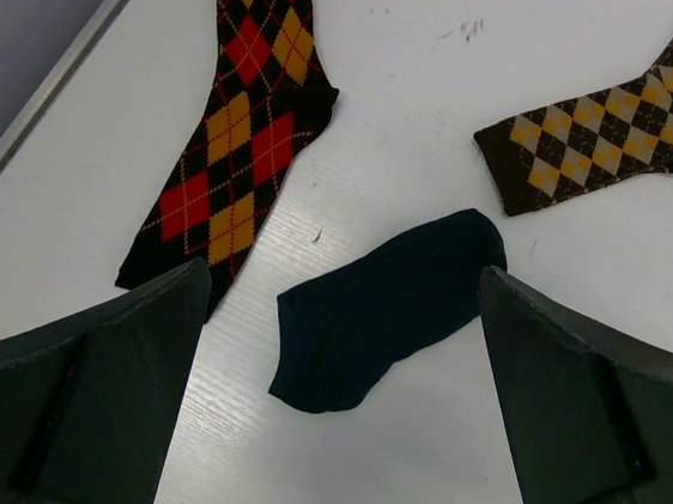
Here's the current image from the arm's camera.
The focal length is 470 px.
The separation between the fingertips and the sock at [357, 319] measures 0.187 m.
